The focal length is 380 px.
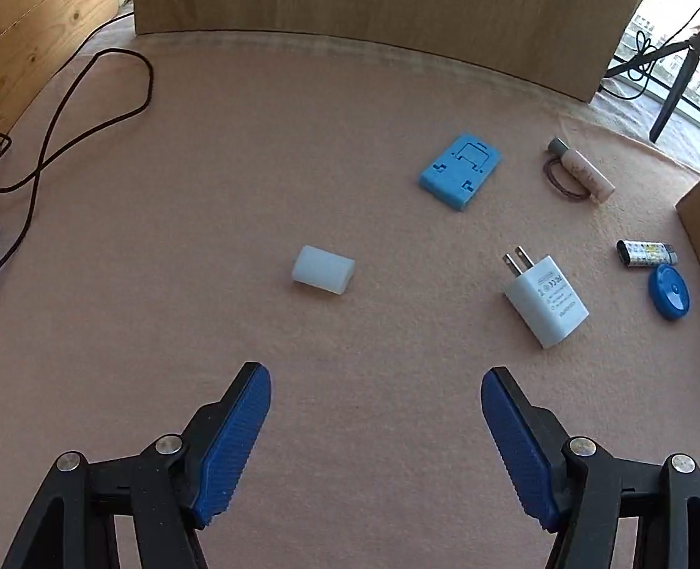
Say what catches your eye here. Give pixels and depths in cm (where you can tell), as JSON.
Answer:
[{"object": "white charger plug", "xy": [546, 300], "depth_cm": 19.5}, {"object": "patterned lighter", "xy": [647, 253], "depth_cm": 24.2}, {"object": "blue round disc", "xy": [669, 291], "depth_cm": 22.5}, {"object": "hair tie", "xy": [552, 178]}, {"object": "blue flat holder", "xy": [460, 170], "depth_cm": 25.1}, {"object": "small white cap", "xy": [323, 269], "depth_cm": 19.9}]

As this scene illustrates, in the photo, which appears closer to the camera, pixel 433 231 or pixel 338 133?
pixel 433 231

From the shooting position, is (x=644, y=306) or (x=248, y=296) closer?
(x=248, y=296)

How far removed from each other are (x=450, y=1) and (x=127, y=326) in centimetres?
38.9

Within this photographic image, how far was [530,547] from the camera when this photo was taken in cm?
15.3

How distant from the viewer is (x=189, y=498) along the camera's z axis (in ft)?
0.206

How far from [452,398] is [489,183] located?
0.530 feet

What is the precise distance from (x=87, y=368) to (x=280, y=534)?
134 mm

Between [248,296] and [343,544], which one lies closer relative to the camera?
[343,544]

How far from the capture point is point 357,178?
0.244m

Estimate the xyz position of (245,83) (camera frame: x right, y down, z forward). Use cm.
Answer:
(-9.1, -16.9, 27.8)

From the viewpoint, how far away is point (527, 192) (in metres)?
0.262

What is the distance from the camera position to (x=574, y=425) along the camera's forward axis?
18.6 centimetres

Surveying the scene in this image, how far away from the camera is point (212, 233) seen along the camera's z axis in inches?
8.39

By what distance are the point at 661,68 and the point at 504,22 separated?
1.333 ft

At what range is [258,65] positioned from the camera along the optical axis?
0.292 meters

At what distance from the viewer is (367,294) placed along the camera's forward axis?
0.684 ft

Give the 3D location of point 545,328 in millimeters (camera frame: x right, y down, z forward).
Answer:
(113, 27, 197)
